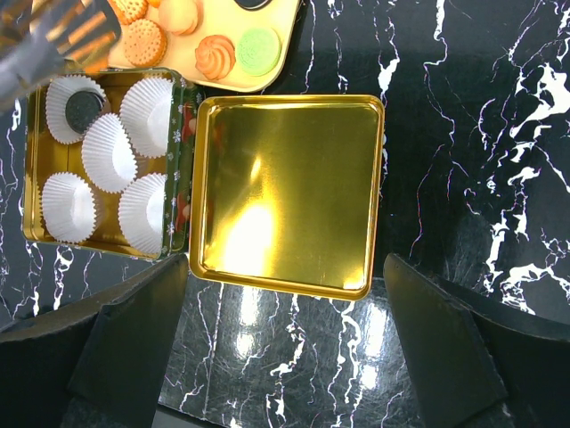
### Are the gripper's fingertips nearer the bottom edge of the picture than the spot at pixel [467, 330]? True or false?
False.

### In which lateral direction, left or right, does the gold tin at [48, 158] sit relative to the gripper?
left

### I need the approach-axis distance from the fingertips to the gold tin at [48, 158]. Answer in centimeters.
20.0 cm from the fingertips.

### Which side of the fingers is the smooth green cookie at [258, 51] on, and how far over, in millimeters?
My estimate is 24 mm to the left.

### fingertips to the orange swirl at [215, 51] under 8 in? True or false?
false

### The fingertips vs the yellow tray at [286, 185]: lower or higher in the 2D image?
The fingertips are lower in the 2D image.

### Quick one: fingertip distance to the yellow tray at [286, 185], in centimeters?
It measures 18.1 cm.

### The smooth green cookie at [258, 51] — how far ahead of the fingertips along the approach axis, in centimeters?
Looks like 23.8 cm.

